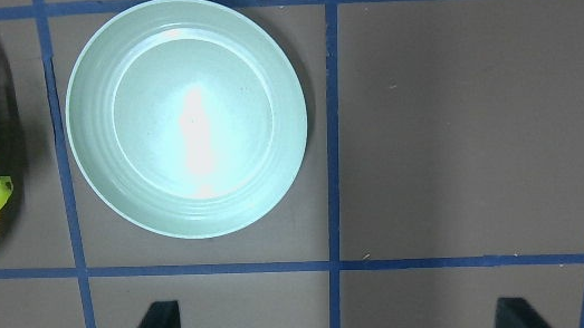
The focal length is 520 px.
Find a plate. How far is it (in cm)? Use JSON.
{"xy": [187, 121], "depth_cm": 44.3}
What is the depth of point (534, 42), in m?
0.426
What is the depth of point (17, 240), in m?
0.484
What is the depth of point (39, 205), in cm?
47.4
